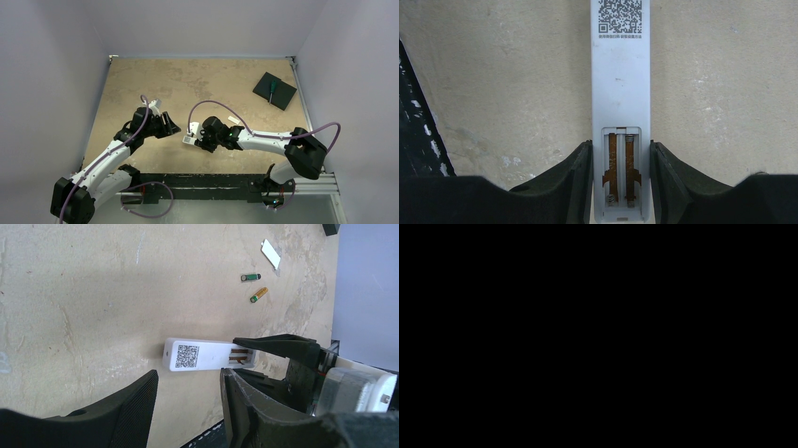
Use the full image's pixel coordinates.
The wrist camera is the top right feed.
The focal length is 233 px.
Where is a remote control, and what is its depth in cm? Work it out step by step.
Position in the image: (619, 74)
Endpoints: (592, 100), (650, 100)
Size in pixels = 650 - 592 = 58 px
Actual size: about 3.3 cm
Distance = focal length * actual size / size in pixels = 233 * 3.3 / 58 = 13.3 cm
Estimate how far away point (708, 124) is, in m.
0.189
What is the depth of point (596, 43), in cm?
13.3
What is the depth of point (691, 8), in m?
0.176
